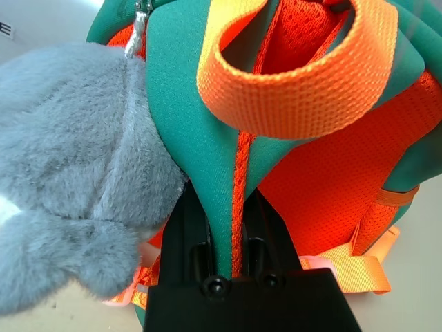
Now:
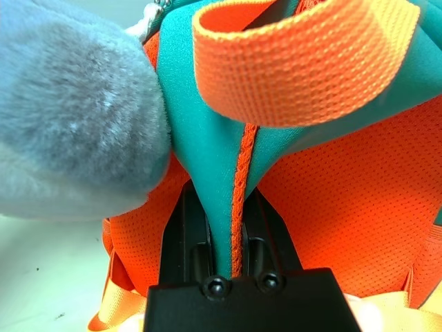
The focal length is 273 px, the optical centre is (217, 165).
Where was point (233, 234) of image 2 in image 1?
moved
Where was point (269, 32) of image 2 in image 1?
moved
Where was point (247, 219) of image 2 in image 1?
on the gripper
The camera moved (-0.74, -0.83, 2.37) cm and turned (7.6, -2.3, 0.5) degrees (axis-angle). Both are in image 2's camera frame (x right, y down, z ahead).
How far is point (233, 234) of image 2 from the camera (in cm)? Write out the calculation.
Same point in image 1: it moved, so can't triangulate
Depth ≈ 8.7 cm
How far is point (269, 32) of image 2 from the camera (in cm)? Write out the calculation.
Same point in image 1: it moved, so can't triangulate
Depth ≈ 5.1 cm
